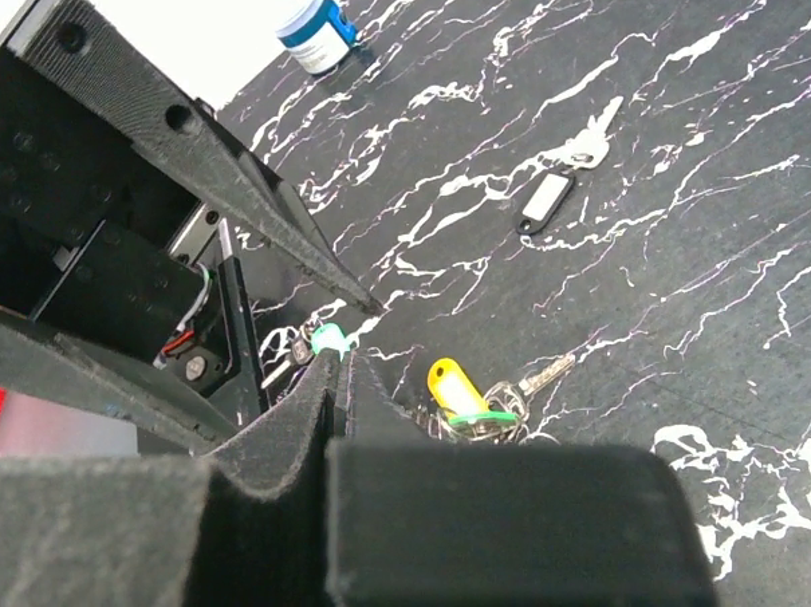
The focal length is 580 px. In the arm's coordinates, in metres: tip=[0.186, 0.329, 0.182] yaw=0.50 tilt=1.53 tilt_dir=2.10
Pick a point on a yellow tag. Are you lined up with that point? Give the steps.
Yellow tag: pixel (460, 399)
Going straight down, the gripper lands at: (560, 512)
Offset right in the picture ≈ -0.039 m
Offset up in the picture ≈ 0.065 m
Picture right, in the arm's axes = (cos(yaw), sin(yaw)) = (cos(0.50), sin(0.50)) = (0.878, 0.479)
Picture up, in the arm's axes = (-sin(yaw), cos(yaw)) = (-0.479, 0.878)
Move = offset right * picture right + offset up * picture up = -0.039 * (0.878, 0.479) + 0.065 * (-0.479, 0.878) = (-0.065, 0.038) m
New position = tip + move = (0.186, 0.329) + (-0.065, 0.038) = (0.121, 0.367) m
Distance to move = sqrt((-0.065)^2 + 0.038^2) = 0.075 m
Lined up (within 0.02 m)? 0.075 >= 0.02, so no
